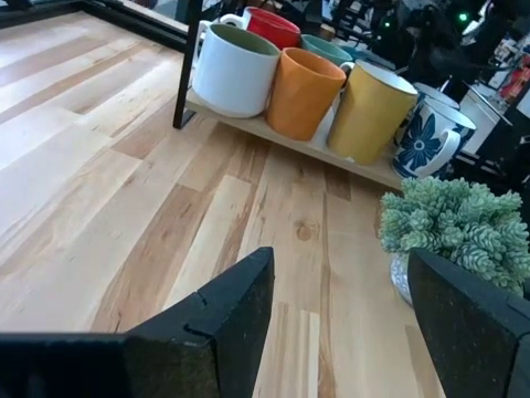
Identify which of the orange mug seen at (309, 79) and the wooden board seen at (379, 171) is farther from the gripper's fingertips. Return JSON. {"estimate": "wooden board"}
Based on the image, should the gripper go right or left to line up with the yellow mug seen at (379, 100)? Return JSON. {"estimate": "right"}
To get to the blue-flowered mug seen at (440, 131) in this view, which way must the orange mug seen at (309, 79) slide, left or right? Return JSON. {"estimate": "right"}
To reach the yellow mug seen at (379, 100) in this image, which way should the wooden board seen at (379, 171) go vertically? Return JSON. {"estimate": "up"}
